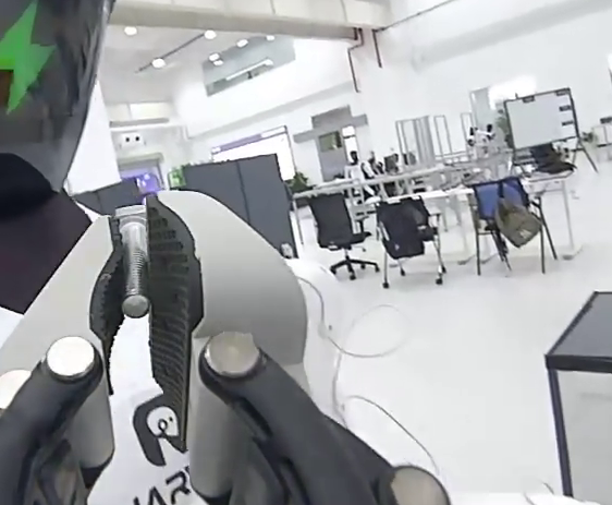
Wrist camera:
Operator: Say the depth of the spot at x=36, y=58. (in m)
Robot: 0.252 meters.
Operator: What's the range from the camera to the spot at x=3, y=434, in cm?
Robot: That's 6.8 centimeters.
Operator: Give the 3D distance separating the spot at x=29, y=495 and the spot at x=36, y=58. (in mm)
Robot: About 255 millimeters apart.
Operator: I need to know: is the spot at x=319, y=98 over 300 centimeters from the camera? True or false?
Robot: true
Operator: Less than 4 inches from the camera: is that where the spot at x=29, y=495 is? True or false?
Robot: true
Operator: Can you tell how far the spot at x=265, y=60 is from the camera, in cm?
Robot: Around 651.2 centimeters.
